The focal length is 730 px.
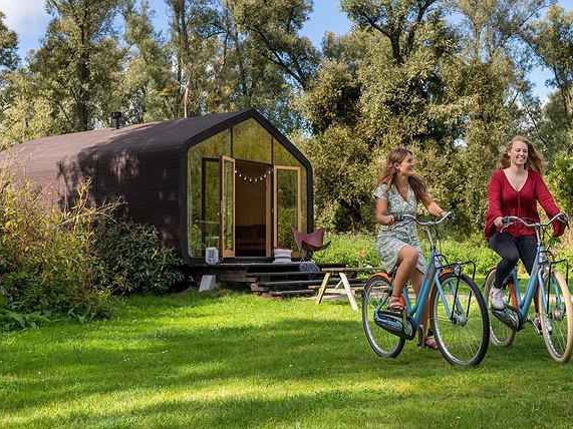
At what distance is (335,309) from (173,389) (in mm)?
5165

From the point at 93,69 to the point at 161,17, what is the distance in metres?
3.78

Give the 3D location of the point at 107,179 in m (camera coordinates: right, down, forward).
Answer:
(-3.24, -0.63, 13.22)

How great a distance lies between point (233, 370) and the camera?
5.01 metres

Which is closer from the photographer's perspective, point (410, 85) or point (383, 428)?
point (383, 428)

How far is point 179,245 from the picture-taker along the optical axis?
12269 mm

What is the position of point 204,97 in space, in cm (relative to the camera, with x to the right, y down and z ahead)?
(-347, -492, 3063)

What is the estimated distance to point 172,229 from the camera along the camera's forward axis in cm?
1236

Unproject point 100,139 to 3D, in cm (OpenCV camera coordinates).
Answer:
(-370, -149, 1453)

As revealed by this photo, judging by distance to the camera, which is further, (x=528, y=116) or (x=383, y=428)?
(x=528, y=116)

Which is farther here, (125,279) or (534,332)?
(125,279)

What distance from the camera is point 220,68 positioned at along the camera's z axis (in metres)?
29.5

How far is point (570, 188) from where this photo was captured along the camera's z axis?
23.9 m

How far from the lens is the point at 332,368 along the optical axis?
4919 millimetres

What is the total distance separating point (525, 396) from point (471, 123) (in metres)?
20.9

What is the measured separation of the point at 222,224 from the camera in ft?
43.4

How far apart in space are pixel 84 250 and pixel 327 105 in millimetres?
16552

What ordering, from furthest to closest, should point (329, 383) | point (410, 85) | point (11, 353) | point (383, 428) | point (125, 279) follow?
point (410, 85) > point (125, 279) > point (11, 353) > point (329, 383) > point (383, 428)

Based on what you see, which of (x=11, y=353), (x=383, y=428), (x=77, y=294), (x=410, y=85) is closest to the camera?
(x=383, y=428)

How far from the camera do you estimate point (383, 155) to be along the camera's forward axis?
22704mm

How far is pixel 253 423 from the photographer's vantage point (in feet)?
11.0

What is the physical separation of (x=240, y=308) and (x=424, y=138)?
609 inches

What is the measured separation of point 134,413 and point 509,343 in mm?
3023
